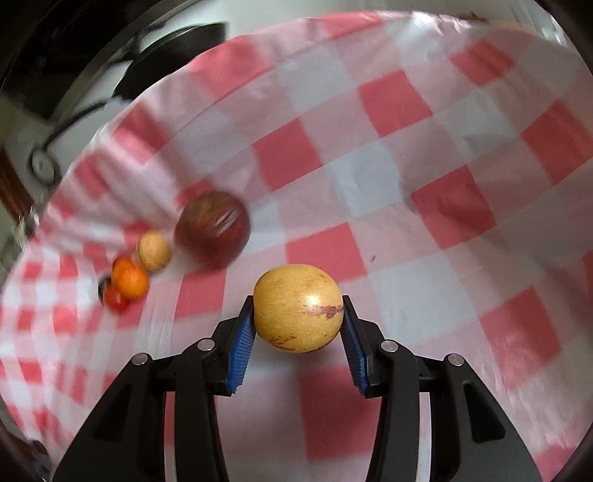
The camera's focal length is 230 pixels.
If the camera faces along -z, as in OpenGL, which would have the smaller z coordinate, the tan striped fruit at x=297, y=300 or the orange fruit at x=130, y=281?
the orange fruit
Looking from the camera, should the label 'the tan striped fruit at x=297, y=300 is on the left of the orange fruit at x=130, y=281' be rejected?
yes
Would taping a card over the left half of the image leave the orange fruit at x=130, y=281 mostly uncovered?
no
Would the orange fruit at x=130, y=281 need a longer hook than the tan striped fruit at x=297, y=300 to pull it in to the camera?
yes
